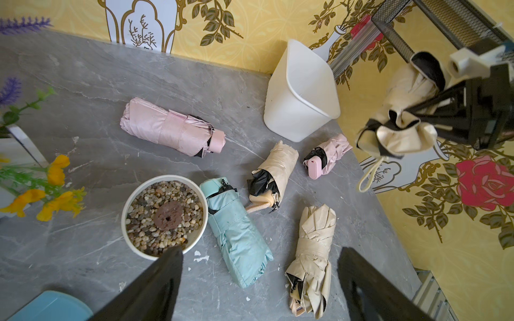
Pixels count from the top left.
In this image, the strapped beige umbrella at <309, 271> sits on the gripper's right.
Along where the gripper points, the separation between its tips and the strapped beige umbrella at <309, 271> is 13.1 cm.
